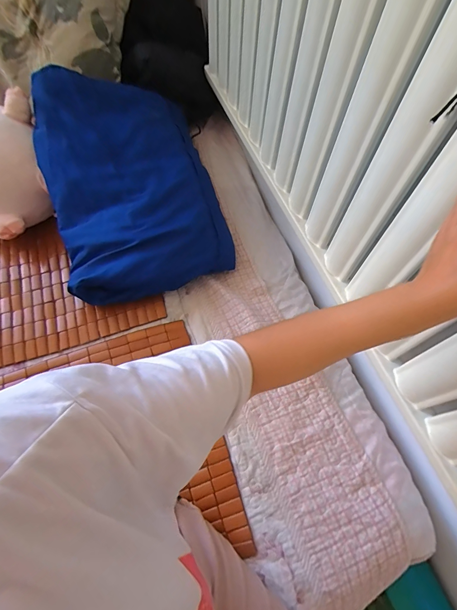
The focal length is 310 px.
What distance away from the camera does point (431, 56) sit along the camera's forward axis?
1.070ft

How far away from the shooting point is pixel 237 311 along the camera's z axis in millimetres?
712

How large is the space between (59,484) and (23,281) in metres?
0.733

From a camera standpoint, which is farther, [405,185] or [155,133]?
[155,133]

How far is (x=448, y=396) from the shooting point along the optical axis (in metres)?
0.435

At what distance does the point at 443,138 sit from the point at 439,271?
0.533 feet

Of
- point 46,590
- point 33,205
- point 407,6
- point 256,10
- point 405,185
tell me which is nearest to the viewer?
point 46,590

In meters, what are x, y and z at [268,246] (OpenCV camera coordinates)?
(0.109, -0.161, 0.853)

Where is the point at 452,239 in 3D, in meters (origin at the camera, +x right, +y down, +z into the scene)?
(0.212, -0.062, 0.294)

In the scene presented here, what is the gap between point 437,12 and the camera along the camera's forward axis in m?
0.312

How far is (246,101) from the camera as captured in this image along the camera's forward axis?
0.770 m

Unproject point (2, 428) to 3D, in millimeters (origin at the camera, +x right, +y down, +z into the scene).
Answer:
(-125, 68, 171)

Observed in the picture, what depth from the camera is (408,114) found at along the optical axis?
1.199ft

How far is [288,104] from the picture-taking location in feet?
1.974

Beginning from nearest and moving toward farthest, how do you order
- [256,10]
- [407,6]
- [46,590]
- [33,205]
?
[46,590] → [407,6] → [256,10] → [33,205]

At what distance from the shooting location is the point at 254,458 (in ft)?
1.944

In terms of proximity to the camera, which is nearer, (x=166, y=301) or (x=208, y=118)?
(x=166, y=301)

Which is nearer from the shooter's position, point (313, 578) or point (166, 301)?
point (313, 578)

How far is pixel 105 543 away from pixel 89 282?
1.850ft

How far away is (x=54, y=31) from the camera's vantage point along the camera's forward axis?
2.620 ft

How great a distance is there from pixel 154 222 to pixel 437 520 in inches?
34.92

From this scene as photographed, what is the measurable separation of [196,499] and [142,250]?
0.505m

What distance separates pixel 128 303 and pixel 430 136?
626 millimetres
